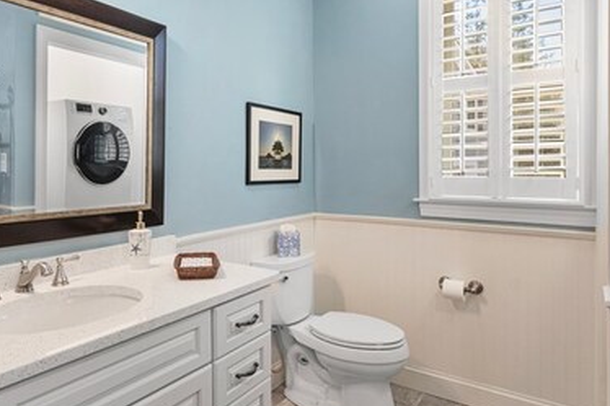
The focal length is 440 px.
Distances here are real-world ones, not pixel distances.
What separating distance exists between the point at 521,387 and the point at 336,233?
48.7 inches

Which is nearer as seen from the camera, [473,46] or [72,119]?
[72,119]

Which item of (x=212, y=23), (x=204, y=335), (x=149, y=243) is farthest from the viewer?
(x=212, y=23)

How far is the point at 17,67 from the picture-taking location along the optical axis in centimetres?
131

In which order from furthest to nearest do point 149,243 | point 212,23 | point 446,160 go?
point 446,160 > point 212,23 > point 149,243

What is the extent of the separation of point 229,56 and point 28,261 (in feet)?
4.52

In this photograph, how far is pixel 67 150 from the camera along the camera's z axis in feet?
4.87

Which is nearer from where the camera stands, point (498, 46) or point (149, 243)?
point (149, 243)

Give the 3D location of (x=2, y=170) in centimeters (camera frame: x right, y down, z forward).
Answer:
(-96, -10, 129)

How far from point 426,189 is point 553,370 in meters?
1.06

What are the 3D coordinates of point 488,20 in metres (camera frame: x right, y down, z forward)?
(0.95, -0.97, 2.41)

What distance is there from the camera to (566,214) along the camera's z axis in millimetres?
2274

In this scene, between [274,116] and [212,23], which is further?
[274,116]

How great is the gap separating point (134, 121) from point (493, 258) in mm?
1926

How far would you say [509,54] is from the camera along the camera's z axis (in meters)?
2.36

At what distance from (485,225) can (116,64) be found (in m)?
1.98

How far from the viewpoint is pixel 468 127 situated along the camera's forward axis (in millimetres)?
2487

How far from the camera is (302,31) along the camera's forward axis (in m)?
2.82

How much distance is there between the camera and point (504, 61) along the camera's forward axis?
2.37 meters

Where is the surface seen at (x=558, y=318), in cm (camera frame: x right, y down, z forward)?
(120, 55, 236)

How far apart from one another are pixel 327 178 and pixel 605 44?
5.34ft

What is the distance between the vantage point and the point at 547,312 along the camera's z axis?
2.38m

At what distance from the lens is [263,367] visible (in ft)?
5.38
